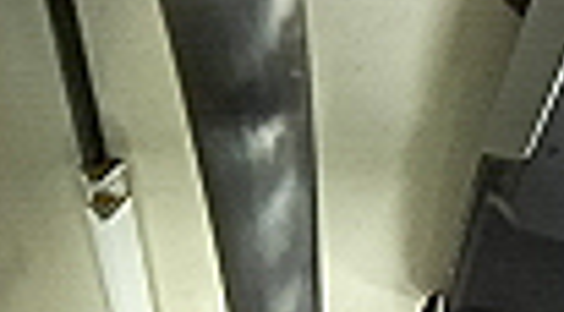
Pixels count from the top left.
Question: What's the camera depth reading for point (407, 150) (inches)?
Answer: 29.1 inches.

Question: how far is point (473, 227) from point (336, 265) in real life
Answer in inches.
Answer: 16.0 inches.

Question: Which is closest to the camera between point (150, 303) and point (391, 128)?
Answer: Point (391, 128).

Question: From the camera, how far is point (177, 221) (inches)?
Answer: 38.7 inches.

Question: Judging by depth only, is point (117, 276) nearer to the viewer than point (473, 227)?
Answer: No.

